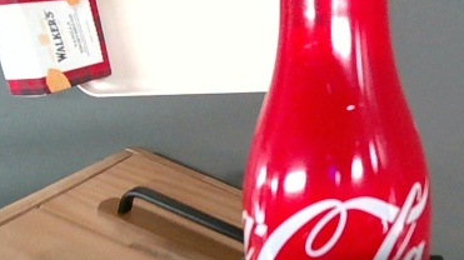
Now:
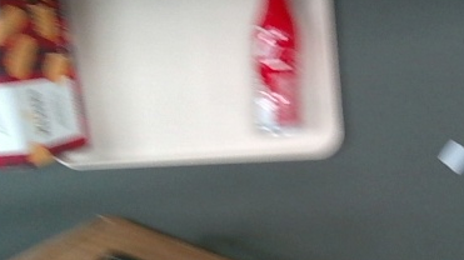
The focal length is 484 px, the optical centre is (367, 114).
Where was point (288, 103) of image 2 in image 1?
hidden
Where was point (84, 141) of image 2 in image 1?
[106, 69]
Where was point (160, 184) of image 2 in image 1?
[188, 116]
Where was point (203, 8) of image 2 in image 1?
out of view
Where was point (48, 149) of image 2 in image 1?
[66, 76]
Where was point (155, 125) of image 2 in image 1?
[180, 53]
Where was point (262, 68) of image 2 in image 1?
out of view
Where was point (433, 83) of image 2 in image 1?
out of view
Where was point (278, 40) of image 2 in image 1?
out of view
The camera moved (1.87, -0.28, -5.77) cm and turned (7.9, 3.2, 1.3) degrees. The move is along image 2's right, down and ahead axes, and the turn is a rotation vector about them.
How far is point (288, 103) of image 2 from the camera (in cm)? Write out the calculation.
In image 1: hidden, so can't triangulate
Estimated depth: about 54.1 cm
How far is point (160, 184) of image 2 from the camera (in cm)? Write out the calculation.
In image 1: (188, 116)
Lens distortion: small
With the camera's turn undone = (188, 116) rotated by (-7.9, -3.2, -1.3) degrees = (155, 189)
Shift in x = 155 - 160 = -5 px, too small to triangulate
Estimated depth: about 61.4 cm
